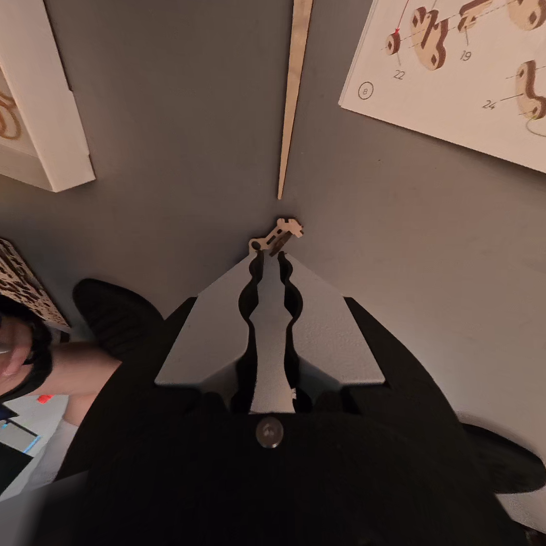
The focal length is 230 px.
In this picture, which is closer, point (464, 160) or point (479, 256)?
point (464, 160)

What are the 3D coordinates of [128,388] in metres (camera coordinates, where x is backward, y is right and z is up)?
(-0.063, -0.040, -0.032)

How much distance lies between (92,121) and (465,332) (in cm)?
30.2

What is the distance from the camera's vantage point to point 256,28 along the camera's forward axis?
10.4cm

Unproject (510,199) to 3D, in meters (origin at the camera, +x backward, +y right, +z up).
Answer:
(-0.114, 0.119, 0.037)

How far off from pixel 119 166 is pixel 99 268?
145mm

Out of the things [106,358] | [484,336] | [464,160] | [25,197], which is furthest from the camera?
[106,358]

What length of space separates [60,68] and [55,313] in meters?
0.38

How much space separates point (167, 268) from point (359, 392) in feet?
0.69

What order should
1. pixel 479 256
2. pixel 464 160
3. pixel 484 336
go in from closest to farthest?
1. pixel 464 160
2. pixel 479 256
3. pixel 484 336

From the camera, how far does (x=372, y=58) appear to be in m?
0.10

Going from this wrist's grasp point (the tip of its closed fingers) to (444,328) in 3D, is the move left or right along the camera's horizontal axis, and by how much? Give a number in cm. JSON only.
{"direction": "right", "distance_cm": 13.1}

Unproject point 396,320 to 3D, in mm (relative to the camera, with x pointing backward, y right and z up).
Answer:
(-182, 98, -38)

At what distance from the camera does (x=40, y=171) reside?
0.17 m

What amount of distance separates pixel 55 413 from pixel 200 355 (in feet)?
13.76

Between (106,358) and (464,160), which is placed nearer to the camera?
(464,160)

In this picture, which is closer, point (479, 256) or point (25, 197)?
point (479, 256)

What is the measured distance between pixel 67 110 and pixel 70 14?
4.8 cm

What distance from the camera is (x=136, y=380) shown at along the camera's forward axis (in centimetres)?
6.5

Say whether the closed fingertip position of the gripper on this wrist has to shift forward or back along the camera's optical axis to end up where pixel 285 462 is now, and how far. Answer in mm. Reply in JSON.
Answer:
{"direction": "back", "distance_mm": 107}

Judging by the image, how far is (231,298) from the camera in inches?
3.74

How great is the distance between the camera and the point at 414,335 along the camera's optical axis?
7.31 inches

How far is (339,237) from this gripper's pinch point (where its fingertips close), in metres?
0.05

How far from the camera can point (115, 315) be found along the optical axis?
28.3 centimetres

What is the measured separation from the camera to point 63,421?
38.9 cm

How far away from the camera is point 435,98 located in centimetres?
9.9

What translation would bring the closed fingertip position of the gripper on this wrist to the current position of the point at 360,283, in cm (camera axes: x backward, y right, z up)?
(-1.8, 6.7, -2.1)
